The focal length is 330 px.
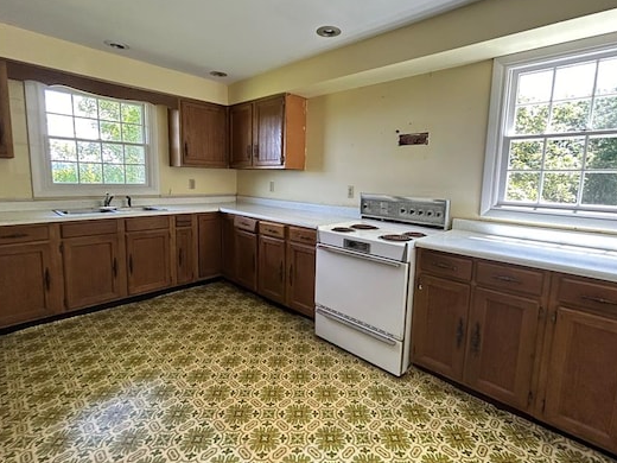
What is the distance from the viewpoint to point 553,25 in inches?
66.3

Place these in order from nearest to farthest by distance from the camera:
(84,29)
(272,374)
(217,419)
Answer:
(217,419)
(272,374)
(84,29)

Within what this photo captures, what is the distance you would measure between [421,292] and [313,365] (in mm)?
906

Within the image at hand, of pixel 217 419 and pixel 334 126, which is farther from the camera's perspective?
pixel 334 126

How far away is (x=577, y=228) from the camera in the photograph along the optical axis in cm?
200

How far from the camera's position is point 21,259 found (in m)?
2.63

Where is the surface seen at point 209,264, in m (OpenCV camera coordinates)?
(-1.14, 0.37, 3.86)

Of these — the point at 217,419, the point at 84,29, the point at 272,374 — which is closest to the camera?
the point at 217,419

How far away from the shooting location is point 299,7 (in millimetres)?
2127

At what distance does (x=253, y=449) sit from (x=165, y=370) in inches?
36.5

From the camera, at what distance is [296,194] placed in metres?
3.78

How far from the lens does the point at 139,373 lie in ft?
7.27

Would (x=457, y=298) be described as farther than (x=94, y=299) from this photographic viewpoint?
No

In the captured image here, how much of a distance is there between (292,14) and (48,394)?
9.33 ft

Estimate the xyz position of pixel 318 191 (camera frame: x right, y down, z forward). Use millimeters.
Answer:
(116, -439, 3533)

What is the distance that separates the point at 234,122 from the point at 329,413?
135 inches

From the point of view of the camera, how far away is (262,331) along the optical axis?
2.80 metres

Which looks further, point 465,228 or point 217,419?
point 465,228

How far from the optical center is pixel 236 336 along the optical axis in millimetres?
2712

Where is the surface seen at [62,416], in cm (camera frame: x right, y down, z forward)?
(-131, 98, 183)

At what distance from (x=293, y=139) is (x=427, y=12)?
1.75 m

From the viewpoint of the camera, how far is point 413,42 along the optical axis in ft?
7.39

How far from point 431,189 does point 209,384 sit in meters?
2.15
